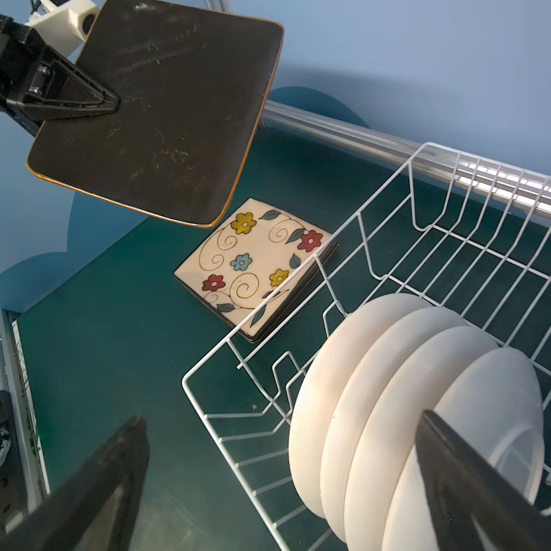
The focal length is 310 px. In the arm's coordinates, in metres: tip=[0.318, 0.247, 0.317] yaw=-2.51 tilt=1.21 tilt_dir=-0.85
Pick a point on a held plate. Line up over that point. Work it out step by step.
Held plate: pixel (160, 109)
Going straight down, the gripper lands at: (329, 503)
Offset right in the picture ≈ -0.105 m
Offset up in the picture ≈ 0.251 m
Picture right, in the arm's axes = (cos(yaw), sin(yaw)) = (cos(-2.51), sin(-2.51)) = (-0.807, -0.590)
Picture up, in the arm's axes = (-sin(yaw), cos(yaw)) = (0.590, -0.807)
Move = offset right * picture right + offset up * picture up = -0.105 * (-0.807, -0.590) + 0.251 * (0.590, -0.807) = (0.233, -0.141) m
New position = tip + move = (0.318, 0.247) + (0.233, -0.141) = (0.551, 0.106) m
Distance to move = sqrt(0.233^2 + (-0.141)^2) = 0.272 m
Already lined up (within 0.02 m)? 0.272 >= 0.02, so no
